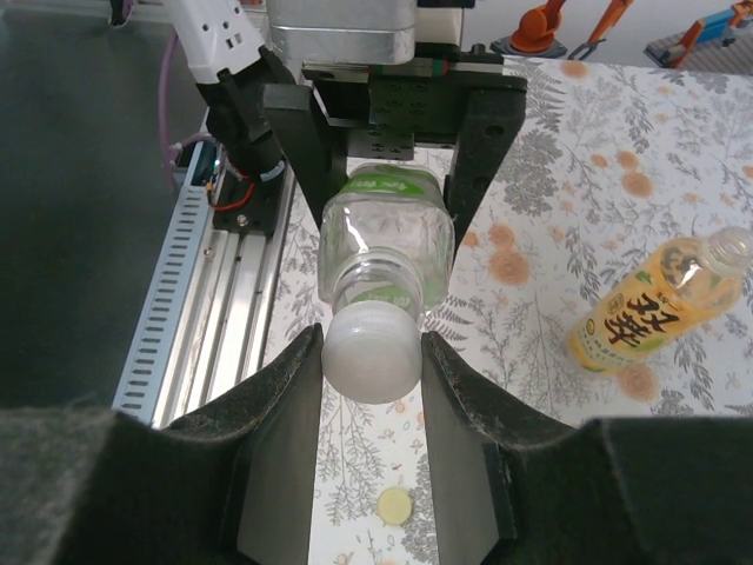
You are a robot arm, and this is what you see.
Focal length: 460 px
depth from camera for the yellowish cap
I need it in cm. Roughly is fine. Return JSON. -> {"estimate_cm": 41}
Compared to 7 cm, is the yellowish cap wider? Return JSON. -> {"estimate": false}
